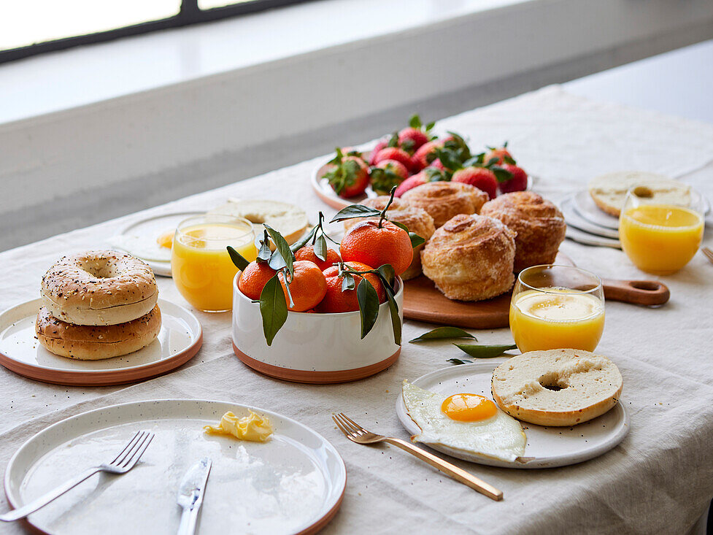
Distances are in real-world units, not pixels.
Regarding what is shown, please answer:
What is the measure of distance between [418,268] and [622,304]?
1.16 feet

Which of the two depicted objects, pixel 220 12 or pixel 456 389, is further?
pixel 220 12

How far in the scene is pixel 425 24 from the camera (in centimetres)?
372

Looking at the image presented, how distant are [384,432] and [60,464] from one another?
0.37 m

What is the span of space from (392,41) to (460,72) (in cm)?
57

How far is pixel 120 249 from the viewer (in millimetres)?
1465

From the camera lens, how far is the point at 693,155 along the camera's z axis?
80.8 inches

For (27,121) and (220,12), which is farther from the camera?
(220,12)

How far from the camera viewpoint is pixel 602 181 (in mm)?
1767

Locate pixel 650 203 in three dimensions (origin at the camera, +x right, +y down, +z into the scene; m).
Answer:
(0.57, -0.12, 1.53)

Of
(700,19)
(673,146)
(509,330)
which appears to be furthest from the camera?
(700,19)

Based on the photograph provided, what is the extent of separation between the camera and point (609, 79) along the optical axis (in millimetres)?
2808

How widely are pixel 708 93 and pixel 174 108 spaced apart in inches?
74.2

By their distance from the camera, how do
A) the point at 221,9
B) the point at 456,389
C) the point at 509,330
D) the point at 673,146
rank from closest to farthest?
1. the point at 456,389
2. the point at 509,330
3. the point at 673,146
4. the point at 221,9

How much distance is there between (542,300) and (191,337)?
0.52 m

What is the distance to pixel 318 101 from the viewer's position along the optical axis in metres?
3.45

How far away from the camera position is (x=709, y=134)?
2.20 m

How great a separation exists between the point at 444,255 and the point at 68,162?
5.92ft

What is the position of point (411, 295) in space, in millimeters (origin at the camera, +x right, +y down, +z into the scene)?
(93, 48, 1331)

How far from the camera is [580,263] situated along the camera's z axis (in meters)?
1.50

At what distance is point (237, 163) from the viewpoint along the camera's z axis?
3262 millimetres

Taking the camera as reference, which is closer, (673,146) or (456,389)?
(456,389)

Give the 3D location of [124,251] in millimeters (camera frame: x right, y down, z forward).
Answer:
(-423, -29, 1452)
